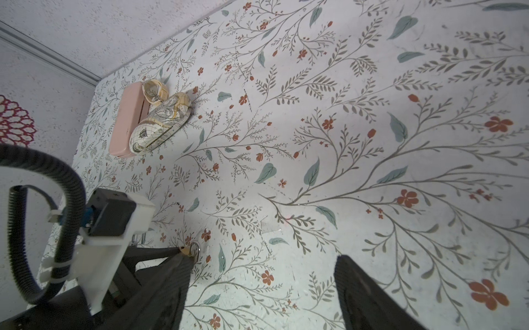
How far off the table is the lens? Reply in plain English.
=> It's 8.5 inches up.
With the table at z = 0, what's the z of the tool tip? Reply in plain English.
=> The drop is 4.8 inches.
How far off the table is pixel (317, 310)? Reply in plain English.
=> It's 0.0 inches up.
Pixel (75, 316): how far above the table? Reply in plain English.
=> Its height is 4.9 inches.
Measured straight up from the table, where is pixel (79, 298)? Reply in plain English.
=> Its height is 4.7 inches.
